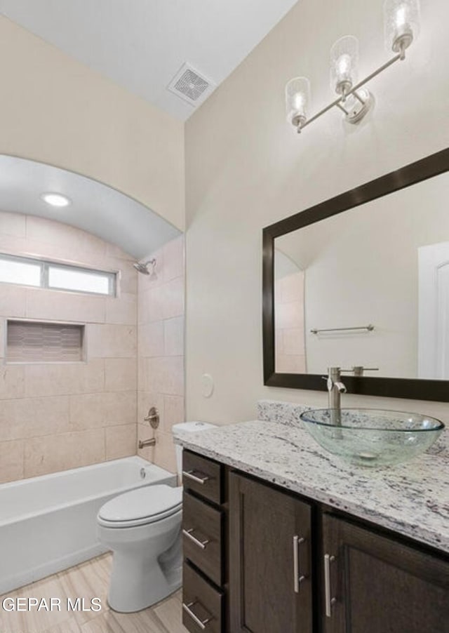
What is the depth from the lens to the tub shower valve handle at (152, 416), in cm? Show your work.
Opposite edges: (153, 406), (153, 429)
Real size across the view ≈ 18.9 cm
Size in pixels = 429 - 406 = 23 px
Focal length ≈ 340 px
Depth = focal length × real size / size in pixels = 340 × 18.9 / 23 = 279.4 cm
